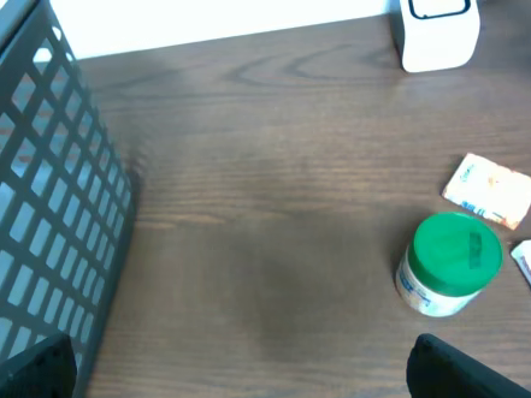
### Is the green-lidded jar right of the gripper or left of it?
Right.

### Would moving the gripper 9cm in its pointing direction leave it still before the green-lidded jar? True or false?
True.

